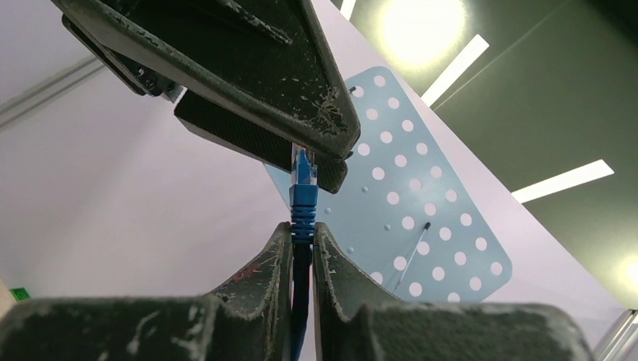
Q1. Find the distance between the spot at (236, 41) and the camera. I need it in mm.
A1. roughly 102 mm

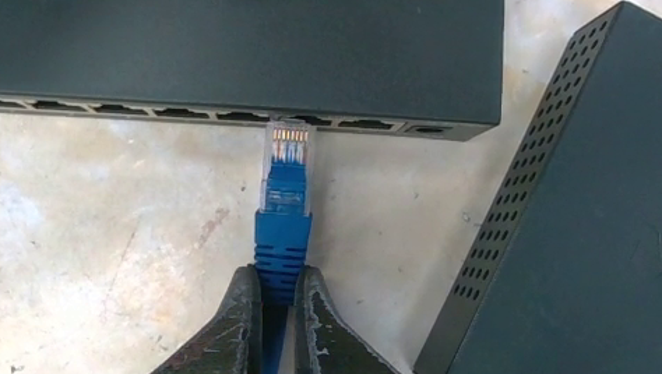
Q2. Find the distance between the spot at (38, 73) and the camera. I need it in mm.
A2. roughly 128 mm

